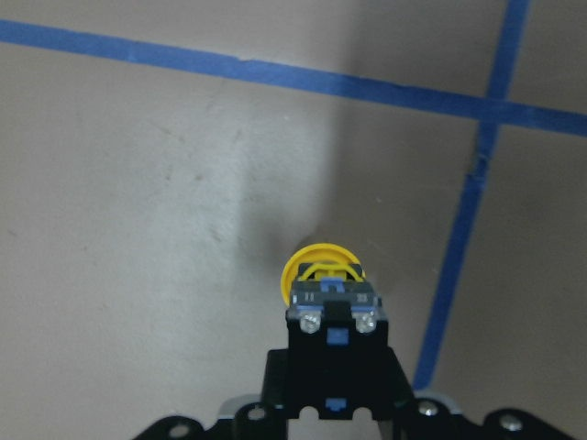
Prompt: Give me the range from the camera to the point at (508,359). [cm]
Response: Around 22.6 centimeters

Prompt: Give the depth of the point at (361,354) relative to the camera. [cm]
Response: Around 13.4 centimeters

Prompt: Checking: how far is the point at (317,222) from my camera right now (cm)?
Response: Around 21.3 centimeters

